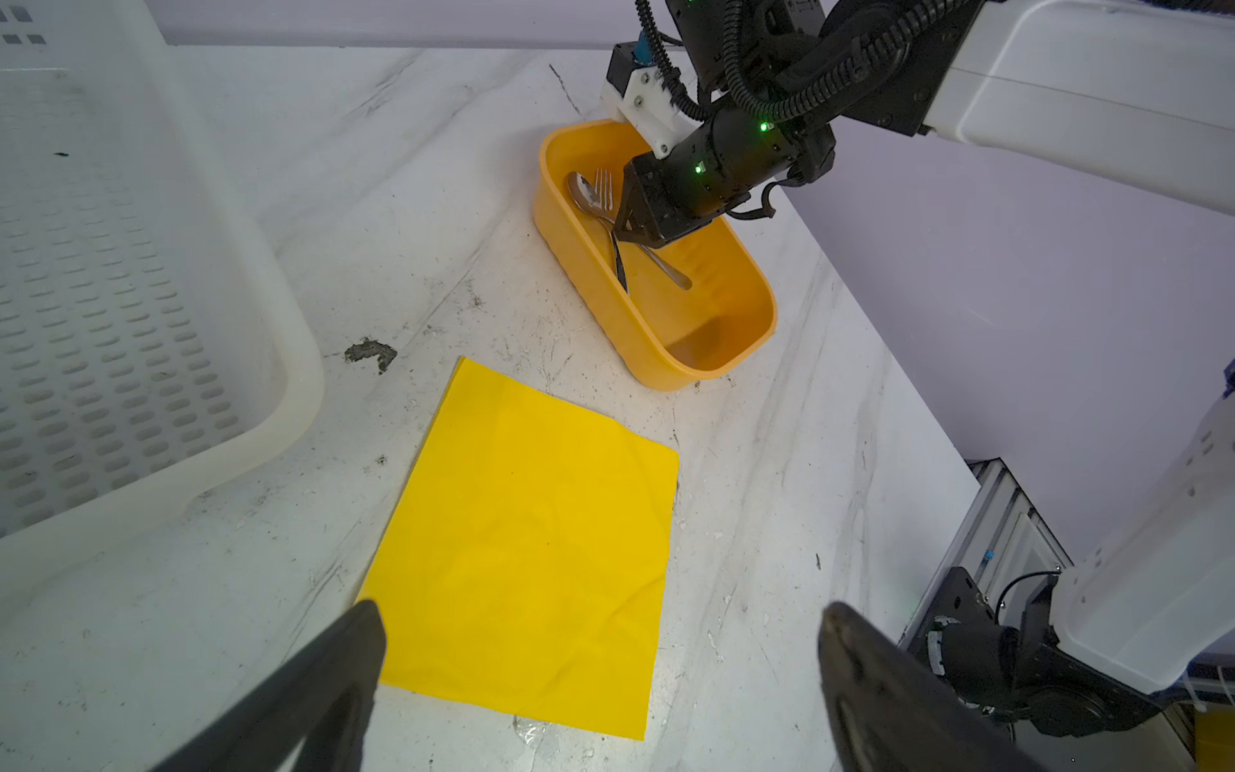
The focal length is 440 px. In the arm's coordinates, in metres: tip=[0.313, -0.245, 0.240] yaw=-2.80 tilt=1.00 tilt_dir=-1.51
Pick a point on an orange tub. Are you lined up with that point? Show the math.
Orange tub: pixel (684, 336)
Spot straight below the gripper: (466, 625)
Offset right in the picture ≈ 0.180 m
Offset up in the picture ≈ 0.238 m
Picture right, in the arm's axes = (cos(yaw), sin(yaw)) = (cos(-2.80), sin(-2.80)) = (-0.942, -0.335)
Picture up, in the arm's axes = (-sin(yaw), cos(yaw)) = (0.335, -0.942)
Move = offset right × picture right + offset up × picture up = 0.180 × (-0.942, -0.335) + 0.238 × (0.335, -0.942) = (-0.090, -0.284) m
New position = tip + move = (0.313, -0.245) + (-0.090, -0.284) = (0.223, -0.529) m
Distance to move = √((-0.090)² + (-0.284)²) = 0.298 m
Lined up (within 0.02 m)? 0.298 ≥ 0.02, so no
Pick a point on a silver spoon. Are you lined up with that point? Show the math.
Silver spoon: pixel (581, 188)
Spot straight below the gripper: (466, 625)
Offset right in the picture ≈ 0.059 m
Offset up in the picture ≈ 0.356 m
Picture right, in the arm's axes = (cos(yaw), sin(yaw)) = (cos(-2.80), sin(-2.80)) = (-0.942, -0.335)
Picture up, in the arm's axes = (-sin(yaw), cos(yaw)) = (0.335, -0.942)
Move = offset right × picture right + offset up × picture up = 0.059 × (-0.942, -0.335) + 0.356 × (0.335, -0.942) = (0.064, -0.355) m
New position = tip + move = (0.313, -0.245) + (0.064, -0.355) = (0.377, -0.600) m
Distance to move = √(0.064² + (-0.355)²) = 0.361 m
Lined up (within 0.02 m)? 0.361 ≥ 0.02, so no
